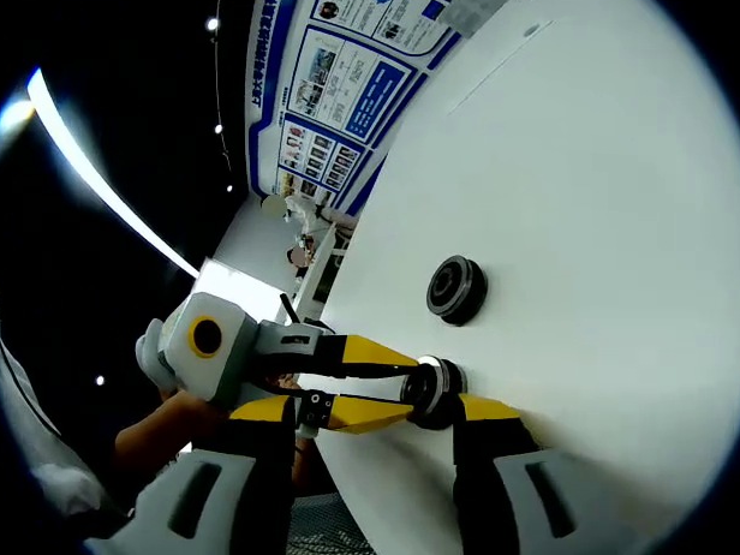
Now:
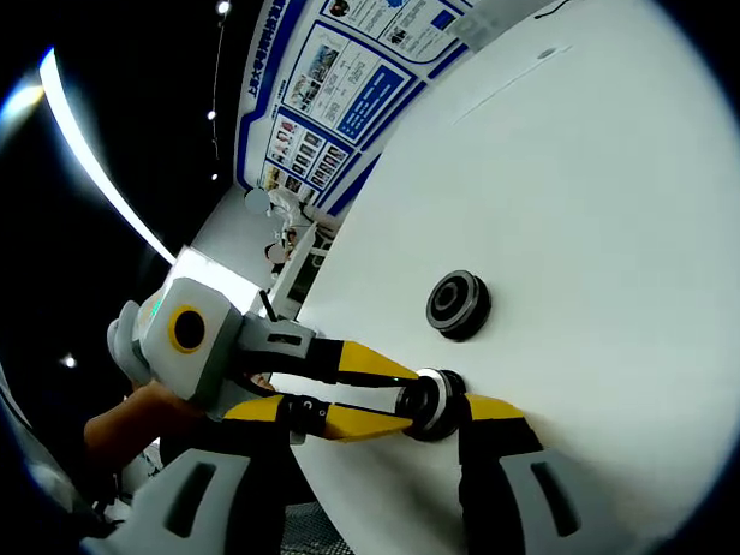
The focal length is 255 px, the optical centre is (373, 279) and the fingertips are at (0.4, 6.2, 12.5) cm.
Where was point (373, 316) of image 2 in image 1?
[382, 308]
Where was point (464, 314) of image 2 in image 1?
[458, 298]
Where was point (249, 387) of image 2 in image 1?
[268, 388]
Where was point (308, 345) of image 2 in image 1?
[315, 343]
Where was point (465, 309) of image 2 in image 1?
[459, 293]
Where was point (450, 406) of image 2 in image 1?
[445, 397]
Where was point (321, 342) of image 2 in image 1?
[327, 339]
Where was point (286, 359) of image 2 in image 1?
[298, 358]
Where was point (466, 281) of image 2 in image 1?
[460, 266]
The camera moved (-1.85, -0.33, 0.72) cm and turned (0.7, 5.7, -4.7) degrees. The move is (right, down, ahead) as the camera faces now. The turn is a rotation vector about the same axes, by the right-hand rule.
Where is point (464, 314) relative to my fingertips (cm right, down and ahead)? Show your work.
In image 1: (458, 298)
Lens distortion: small
With the camera's turn undone = (458, 298) rotated by (-0.7, -5.7, 4.7) degrees = (429, 306)
Disparity in x = 429 - 464 = -35 px
Pixels from centre = 429 - 373 = 56 px
Depth = (focal length * move right - pixels from centre * move ahead) / disparity = (255 * (-1.85) - 56 * 0.72) / (-35) = (-471.75 - 40.32) / (-35) = -512.07 / (-35) = 14.6 cm
Right of the camera ≈ 5.5 cm
Down from the camera ≈ 2.1 cm
Offset = (right, down, depth) - fingertips = (5.5, 2.1, 14.6) - (0.4, 6.2, 12.5) = (5.1, -4.1, 2.1) cm
Is that point where the fingertips would close? no
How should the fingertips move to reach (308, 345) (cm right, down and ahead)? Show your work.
In image 1: (315, 343)
Lens distortion: small
With the camera's turn undone = (315, 343) rotated by (-0.7, -5.7, 4.7) degrees = (282, 342)
Disparity in x = 282 - 308 = -26 px
Pixels from centre = 282 - 373 = -91 px
Depth = (focal length * move right - pixels from centre * move ahead) / disparity = (255 * (-1.85) - (-91) * 0.72) / (-26) = (-471.75 - (-65.52)) / (-26) = -406.23 / (-26) = 15.6 cm
Right of the camera ≈ -4.2 cm
Down from the camera ≈ 4.2 cm
Offset = (right, down, depth) - fingertips = (-4.2, 4.2, 15.6) - (0.4, 6.2, 12.5) = (-4.6, -2.0, 3.1) cm
Is that point where the fingertips would close? no
